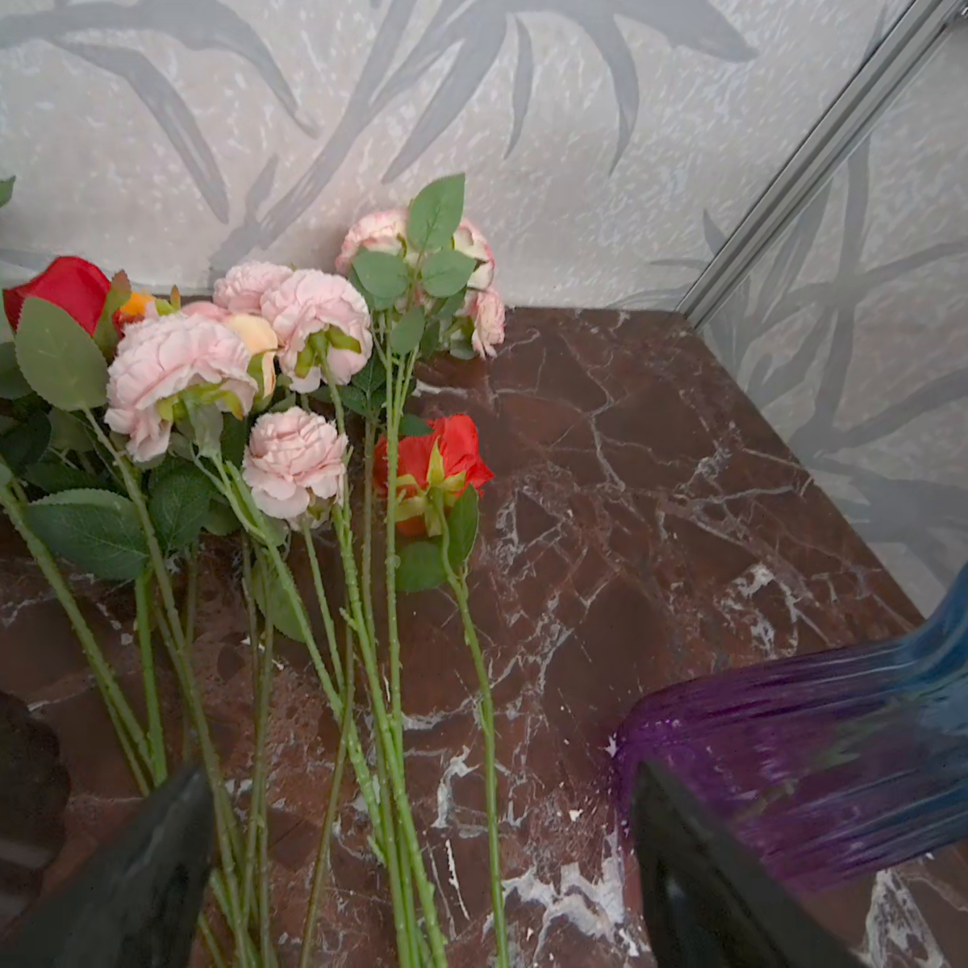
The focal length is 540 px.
[request] If you slide a sheet of paper up over the printed photo from its bottom edge, which of the pink flower at (296, 452) or the dark vase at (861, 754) gets hidden first?
[reply] The dark vase
[request] If the arm was aimed at the dark vase but stopped at the pink flower at (296, 452), on which side of its target did it miss, left or right?
[reply] Left
[request] Suppose the dark vase is slid to the left in the camera's view while the gripper stays still. Relative to the gripper, is the dark vase moving away from it or toward it?
[reply] Toward it
[request] If the pink flower at (296, 452) were pushed directly toward the centre of the photo, which way would it move in the image, left or right?
[reply] Right
